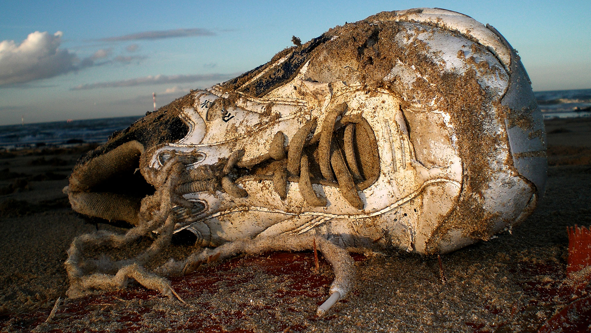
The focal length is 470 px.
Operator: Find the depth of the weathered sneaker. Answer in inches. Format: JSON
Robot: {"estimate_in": 9.7}
